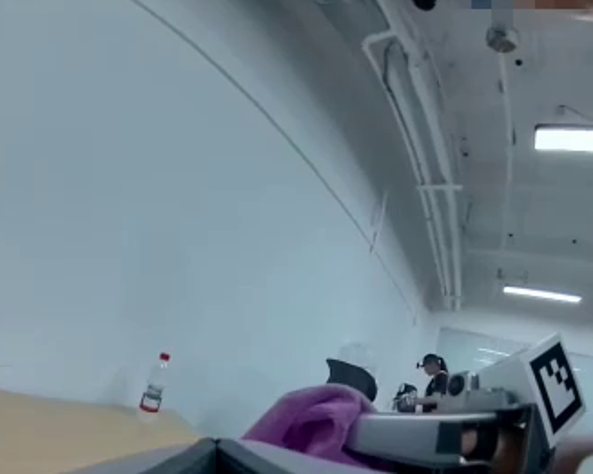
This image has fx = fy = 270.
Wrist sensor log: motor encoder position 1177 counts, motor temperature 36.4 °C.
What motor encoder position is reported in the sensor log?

The reported motor encoder position is 1177 counts.

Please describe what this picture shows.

The picture shows a tilted view of a room with pale walls and exposed ceiling pipes, with a clear bottle with a red cap on a tan surface, a purple cloth, a device bearing a black-and-white square marker, and a person wearing a dark cap in the background.

Depth estimate for the spot at pixel (276,106), please. (Unit: cm) Digits only.

144.9

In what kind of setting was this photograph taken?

An indoor room with pale walls.

Range to the cloth located at (307,420), in cm? Digits only.

13.6

